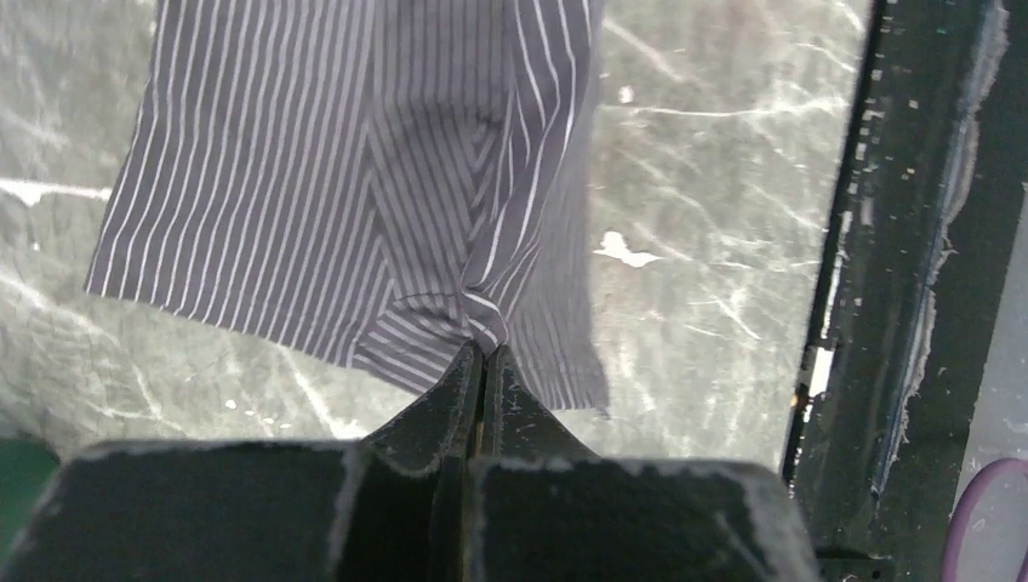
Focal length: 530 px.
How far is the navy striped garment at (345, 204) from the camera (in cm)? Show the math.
Real span: about 23.6 cm
Edges: (109, 204), (586, 204)
Span in the image = 586 - 109 = 477 px
Depth = focal length * real span / span in the image = 530 * 23.6 / 477 = 26.2 cm
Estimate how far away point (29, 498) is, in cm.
23.4
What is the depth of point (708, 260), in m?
0.30
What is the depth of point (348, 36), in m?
0.25
